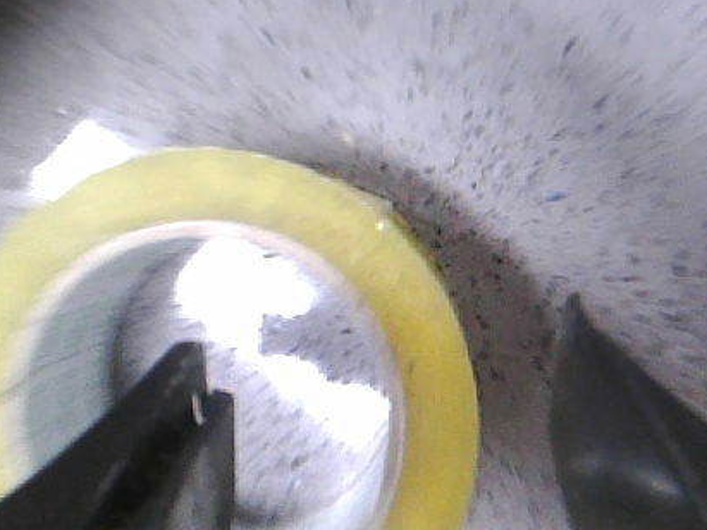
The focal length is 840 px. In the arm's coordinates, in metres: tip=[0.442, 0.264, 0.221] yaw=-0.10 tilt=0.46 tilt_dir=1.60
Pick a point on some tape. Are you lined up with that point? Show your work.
Tape: at (427, 343)
Where the gripper would land: (406, 352)
Gap right in the picture ≈ 0.004 m
Gap up in the picture ≈ 0.001 m
Picture right, in the arm's axes = (cos(yaw), sin(yaw)) = (cos(-0.10), sin(-0.10)) = (0.995, -0.100)
Picture up, in the arm's axes = (-sin(yaw), cos(yaw)) = (0.100, 0.995)
Move = gap right * picture right + gap up * picture up = 0.004 * (0.995, -0.100) + 0.001 * (0.100, 0.995) = (0.004, 0.001) m
Goal = tip + move = (0.442, 0.264) + (0.004, 0.001) = (0.446, 0.265) m
Distance to move = sqrt(0.004^2 + 0.001^2) = 0.004 m
Lined up (within 0.02 m)? 0.004 < 0.02, so yes
